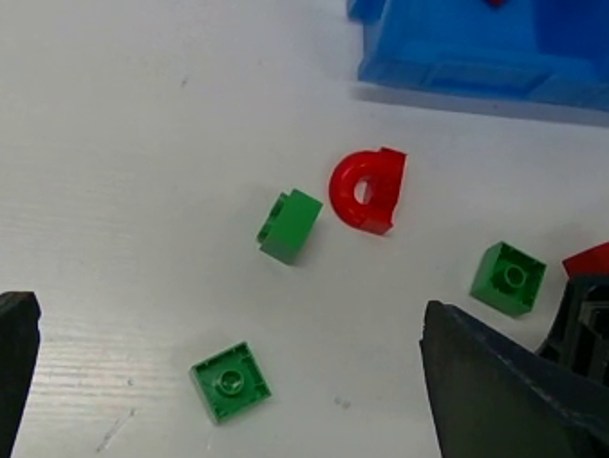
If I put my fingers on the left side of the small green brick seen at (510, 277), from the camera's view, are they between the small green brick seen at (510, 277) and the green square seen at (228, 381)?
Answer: yes
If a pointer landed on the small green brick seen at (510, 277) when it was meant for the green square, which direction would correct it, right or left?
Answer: left
